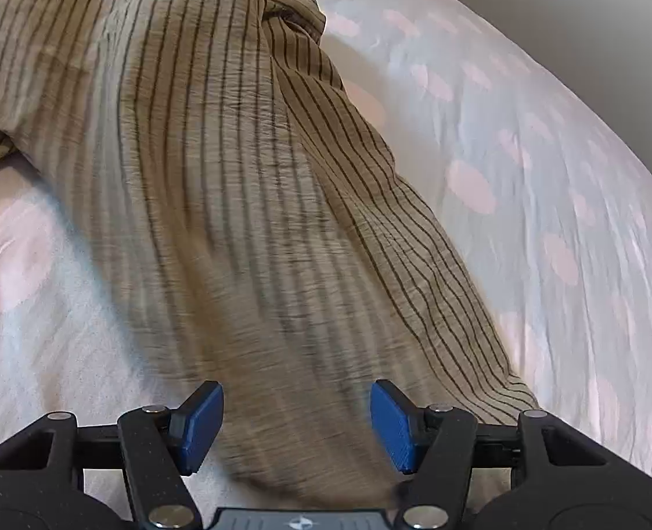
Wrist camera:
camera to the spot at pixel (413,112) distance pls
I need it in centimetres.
50.5 centimetres
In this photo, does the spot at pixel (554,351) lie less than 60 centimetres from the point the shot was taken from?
yep
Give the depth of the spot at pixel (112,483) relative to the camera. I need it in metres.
0.162 metres
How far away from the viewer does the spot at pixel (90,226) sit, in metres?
0.220 metres
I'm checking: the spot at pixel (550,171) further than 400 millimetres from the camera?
yep
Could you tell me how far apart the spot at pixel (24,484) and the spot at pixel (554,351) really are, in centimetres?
44.6 centimetres
